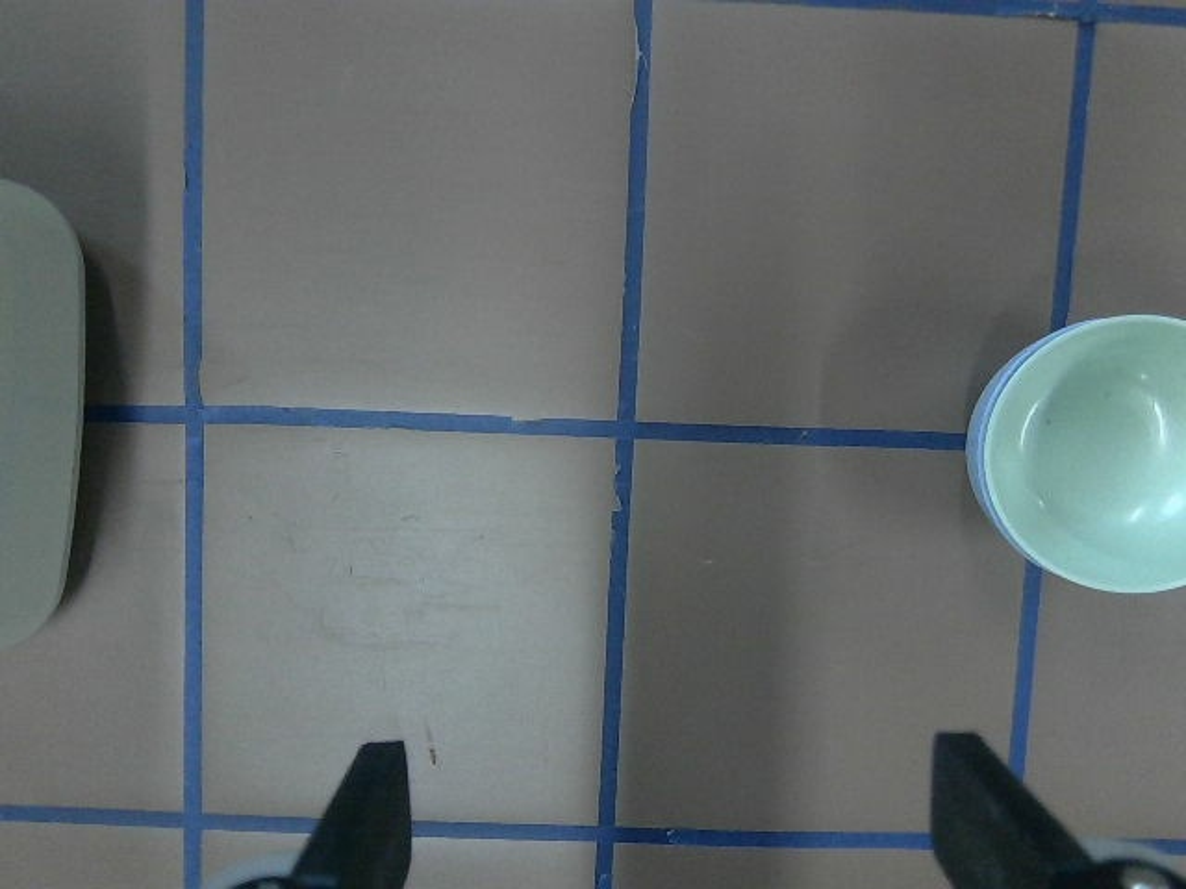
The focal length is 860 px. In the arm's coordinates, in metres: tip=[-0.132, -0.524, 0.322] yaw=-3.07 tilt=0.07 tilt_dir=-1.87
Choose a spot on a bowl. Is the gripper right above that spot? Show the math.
Bowl: pixel (1077, 434)
Going straight down, the gripper lands at: (609, 523)
Error right in the picture ≈ 0.262 m
Error up in the picture ≈ 0.046 m
Picture right, in the arm's axes = (cos(yaw), sin(yaw)) = (cos(-3.07), sin(-3.07)) = (-0.997, -0.072)
Picture up, in the arm's axes = (-sin(yaw), cos(yaw)) = (0.072, -0.997)
Move = error right × picture right + error up × picture up = 0.262 × (-0.997, -0.072) + 0.046 × (0.072, -0.997) = (-0.258, -0.065) m
Target = tip + move = (-0.132, -0.524) + (-0.258, -0.065) = (-0.390, -0.589) m
Distance to move = √((-0.258)² + (-0.065)²) = 0.266 m
Lined up (within 0.02 m)? 0.266 ≥ 0.02, so no
